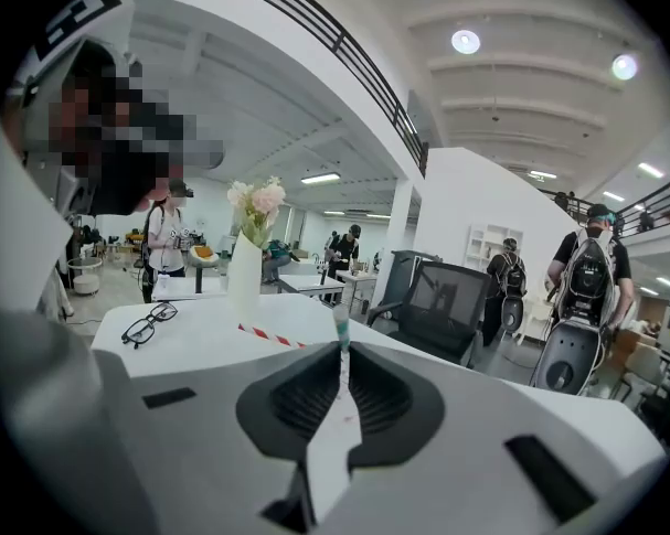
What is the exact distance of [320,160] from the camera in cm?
319.0

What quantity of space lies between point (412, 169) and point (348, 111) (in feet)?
6.174

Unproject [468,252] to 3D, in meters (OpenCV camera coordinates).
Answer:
(2.552, -0.279, 2.647)

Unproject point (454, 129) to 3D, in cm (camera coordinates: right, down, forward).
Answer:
(445.1, -522.0, 426.9)

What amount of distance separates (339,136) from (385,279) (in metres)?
2.472

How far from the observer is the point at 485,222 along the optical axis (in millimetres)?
2451

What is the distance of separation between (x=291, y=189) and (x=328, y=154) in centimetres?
315.6

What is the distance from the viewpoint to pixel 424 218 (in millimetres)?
3349

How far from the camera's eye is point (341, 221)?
7.618m

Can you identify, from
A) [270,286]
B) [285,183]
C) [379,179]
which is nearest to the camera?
[379,179]

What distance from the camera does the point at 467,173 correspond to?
2.621 m

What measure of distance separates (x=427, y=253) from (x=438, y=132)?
4176 millimetres

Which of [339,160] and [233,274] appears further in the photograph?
[339,160]

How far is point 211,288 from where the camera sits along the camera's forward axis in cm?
117.1

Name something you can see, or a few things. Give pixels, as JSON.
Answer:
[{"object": "striped straw", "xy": [270, 335]}, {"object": "thin teal-striped straw", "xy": [340, 335]}]

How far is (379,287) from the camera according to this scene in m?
3.069

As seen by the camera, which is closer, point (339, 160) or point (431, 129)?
point (339, 160)

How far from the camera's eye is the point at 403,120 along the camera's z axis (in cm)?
241.8
